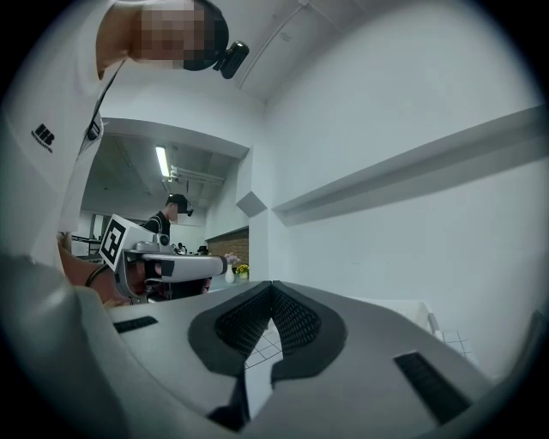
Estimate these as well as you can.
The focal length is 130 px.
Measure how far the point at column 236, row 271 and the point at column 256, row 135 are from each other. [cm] About 169.2 cm
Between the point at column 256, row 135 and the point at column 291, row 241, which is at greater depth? The point at column 256, row 135
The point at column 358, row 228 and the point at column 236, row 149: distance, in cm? About 132.4 cm
